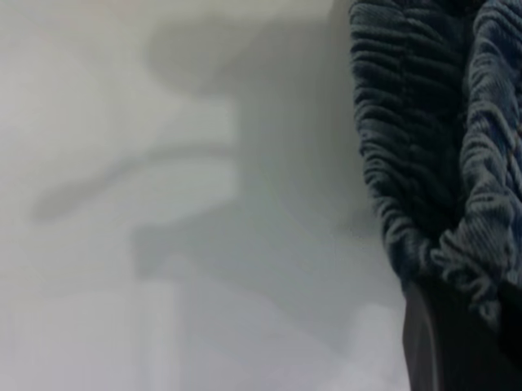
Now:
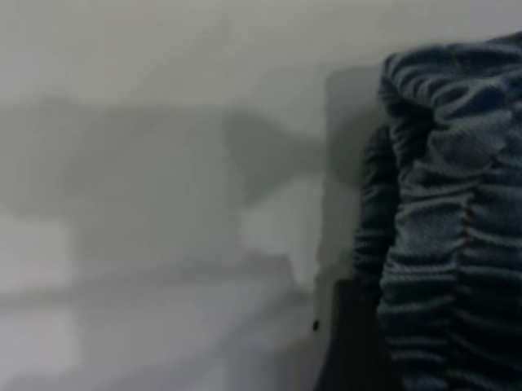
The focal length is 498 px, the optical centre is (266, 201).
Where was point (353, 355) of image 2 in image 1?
on the gripper
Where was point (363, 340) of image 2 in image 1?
on the gripper
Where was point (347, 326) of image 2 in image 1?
on the gripper
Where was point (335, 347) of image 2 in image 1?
on the gripper
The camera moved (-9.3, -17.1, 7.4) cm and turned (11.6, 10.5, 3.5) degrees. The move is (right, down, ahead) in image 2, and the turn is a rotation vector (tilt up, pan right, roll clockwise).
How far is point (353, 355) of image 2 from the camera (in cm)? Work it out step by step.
Match in image 1: it moves with the camera, so can't triangulate
Depth by eye ~ 9.1 cm
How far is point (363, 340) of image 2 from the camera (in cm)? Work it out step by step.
Match in image 1: it moves with the camera, so can't triangulate
Depth by eye ~ 9.6 cm
